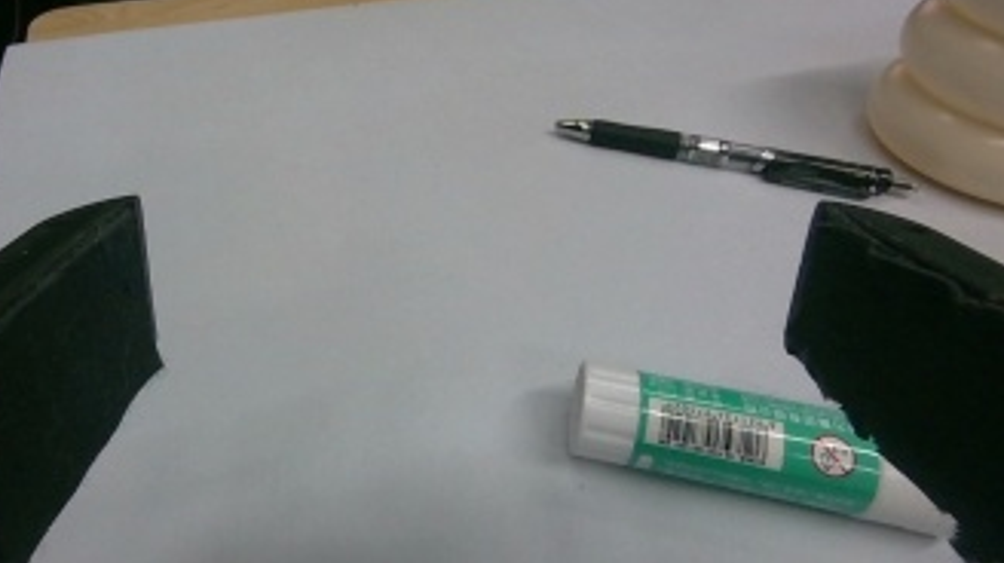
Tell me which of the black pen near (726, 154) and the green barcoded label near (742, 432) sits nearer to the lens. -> The green barcoded label is closer to the camera.
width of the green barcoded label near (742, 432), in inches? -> Around 0.9 in, I'd say.
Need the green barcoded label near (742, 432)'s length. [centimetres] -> Maybe 5.7 cm.
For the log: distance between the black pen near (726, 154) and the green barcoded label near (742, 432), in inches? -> My estimate is 6.1 in.
